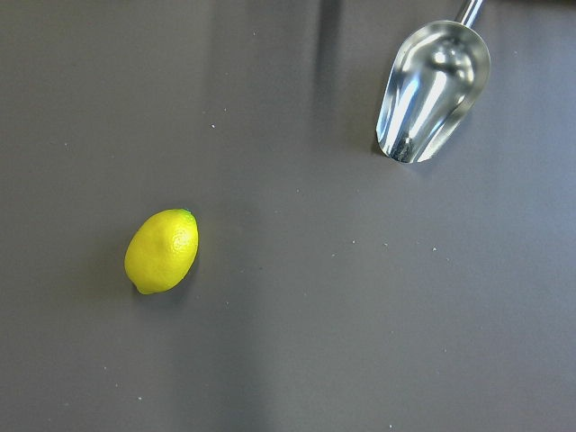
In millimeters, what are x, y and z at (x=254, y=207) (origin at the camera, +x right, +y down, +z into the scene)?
(-38, -8, 459)

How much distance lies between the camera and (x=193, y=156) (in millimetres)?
466

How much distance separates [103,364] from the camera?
438mm

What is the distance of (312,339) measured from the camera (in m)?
0.441

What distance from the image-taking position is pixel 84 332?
44.2 cm

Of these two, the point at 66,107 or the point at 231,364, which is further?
the point at 66,107

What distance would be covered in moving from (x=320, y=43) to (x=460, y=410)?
42.9 centimetres

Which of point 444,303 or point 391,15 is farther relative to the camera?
point 391,15

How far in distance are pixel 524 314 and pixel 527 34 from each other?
12.54 inches

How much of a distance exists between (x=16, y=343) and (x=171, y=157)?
25.7 centimetres

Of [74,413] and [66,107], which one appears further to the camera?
[66,107]

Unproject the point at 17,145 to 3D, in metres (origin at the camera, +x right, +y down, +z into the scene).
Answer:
(-0.307, -0.078, 0.469)

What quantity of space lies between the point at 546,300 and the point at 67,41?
610mm

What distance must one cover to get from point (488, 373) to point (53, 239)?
1.598 feet

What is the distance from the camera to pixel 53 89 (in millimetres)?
477

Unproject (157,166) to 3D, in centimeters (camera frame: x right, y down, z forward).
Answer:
(-14.7, -5.3, 46.5)

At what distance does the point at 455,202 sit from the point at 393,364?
18.7 cm

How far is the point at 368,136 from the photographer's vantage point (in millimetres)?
468

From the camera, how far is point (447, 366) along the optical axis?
1.431 feet

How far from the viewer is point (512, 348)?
43.8 centimetres

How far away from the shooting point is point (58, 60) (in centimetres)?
48.1
